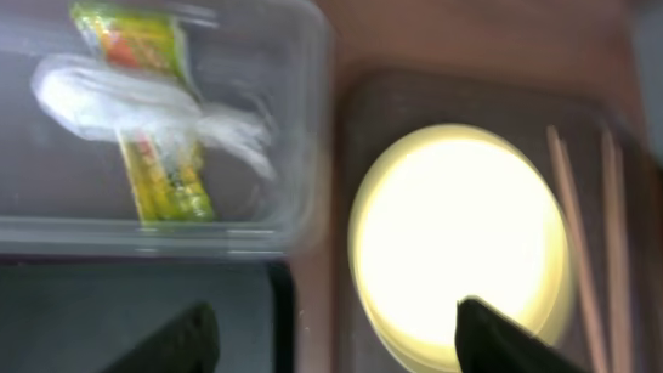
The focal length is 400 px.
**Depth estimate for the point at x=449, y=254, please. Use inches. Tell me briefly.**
Seen from the camera, the point at x=449, y=254 lies at a depth of 12.4 in.

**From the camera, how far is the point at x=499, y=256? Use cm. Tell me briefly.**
Along the camera's viewing axis, the point at x=499, y=256 is 32.8 cm out.

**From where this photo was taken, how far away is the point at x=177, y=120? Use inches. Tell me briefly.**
The point at x=177, y=120 appears at a camera distance of 10.1 in.

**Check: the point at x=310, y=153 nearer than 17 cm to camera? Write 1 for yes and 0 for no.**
0

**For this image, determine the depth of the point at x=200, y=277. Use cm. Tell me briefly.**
From the viewpoint of this photo, the point at x=200, y=277 is 26.4 cm away.

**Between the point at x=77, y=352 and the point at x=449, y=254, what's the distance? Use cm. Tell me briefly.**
Straight-line distance, the point at x=77, y=352 to the point at x=449, y=254: 26.5 cm.

